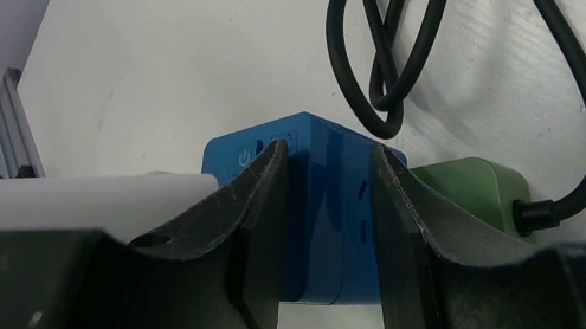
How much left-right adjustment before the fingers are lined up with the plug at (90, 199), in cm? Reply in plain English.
The left/right gap between the gripper fingers and the plug at (90, 199) measures 6.3 centimeters left.
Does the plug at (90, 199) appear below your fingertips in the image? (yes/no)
Yes.
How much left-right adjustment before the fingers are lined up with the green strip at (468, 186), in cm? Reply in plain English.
The left/right gap between the gripper fingers and the green strip at (468, 186) measures 5.1 centimeters right.
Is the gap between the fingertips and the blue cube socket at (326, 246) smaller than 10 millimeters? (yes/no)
No
